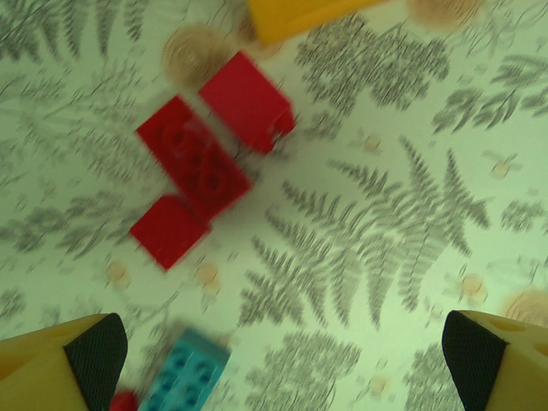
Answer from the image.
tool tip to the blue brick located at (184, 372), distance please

124 mm

